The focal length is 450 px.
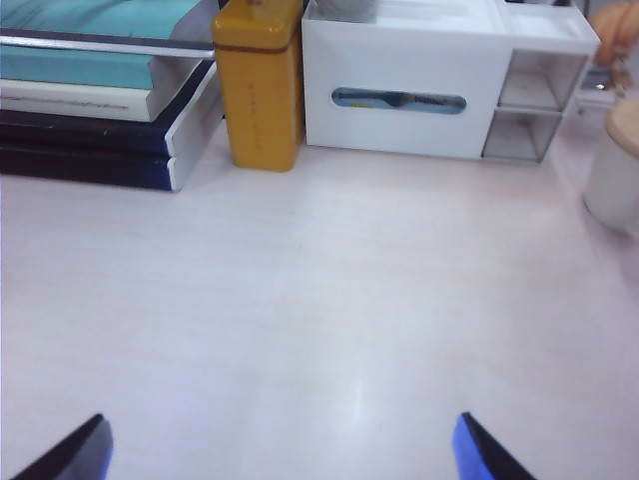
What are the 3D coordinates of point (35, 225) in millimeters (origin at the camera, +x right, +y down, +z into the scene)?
(-238, -11, 375)

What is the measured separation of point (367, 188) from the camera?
41.2 cm

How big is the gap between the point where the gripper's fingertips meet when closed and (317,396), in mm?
186

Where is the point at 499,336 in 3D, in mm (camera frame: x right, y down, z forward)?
(116, 65, 303)

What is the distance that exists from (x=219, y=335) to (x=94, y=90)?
244mm

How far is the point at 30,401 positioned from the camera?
27.0 centimetres

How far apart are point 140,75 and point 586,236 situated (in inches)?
15.32

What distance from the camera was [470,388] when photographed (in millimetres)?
277

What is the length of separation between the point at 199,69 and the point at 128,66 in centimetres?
9.6

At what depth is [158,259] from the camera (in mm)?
350

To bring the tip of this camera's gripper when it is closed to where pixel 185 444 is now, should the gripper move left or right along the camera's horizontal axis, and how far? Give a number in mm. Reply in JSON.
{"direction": "left", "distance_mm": 69}

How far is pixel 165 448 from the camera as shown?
25.1 centimetres

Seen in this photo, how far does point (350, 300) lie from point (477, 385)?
98 mm

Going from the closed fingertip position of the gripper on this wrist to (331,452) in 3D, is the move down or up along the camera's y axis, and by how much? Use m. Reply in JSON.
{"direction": "down", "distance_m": 0.080}

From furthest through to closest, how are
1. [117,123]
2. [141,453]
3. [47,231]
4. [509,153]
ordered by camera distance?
[509,153] → [117,123] → [47,231] → [141,453]

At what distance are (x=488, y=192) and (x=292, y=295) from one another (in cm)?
20.6

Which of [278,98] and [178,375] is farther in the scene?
[278,98]

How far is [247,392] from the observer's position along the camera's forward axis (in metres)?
0.275

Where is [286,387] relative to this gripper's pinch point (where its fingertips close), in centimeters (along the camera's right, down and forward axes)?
(-1.5, 5.3, 18.1)

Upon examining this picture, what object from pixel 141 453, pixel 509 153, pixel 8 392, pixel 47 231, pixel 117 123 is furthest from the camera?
pixel 509 153

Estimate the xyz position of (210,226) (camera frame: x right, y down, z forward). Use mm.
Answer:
(-95, -10, 375)

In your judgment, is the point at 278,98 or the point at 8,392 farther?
the point at 278,98

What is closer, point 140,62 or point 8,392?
point 8,392

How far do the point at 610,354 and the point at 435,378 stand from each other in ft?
0.384

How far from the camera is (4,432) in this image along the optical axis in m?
0.256

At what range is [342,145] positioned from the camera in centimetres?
45.0

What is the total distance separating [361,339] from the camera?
30.1cm
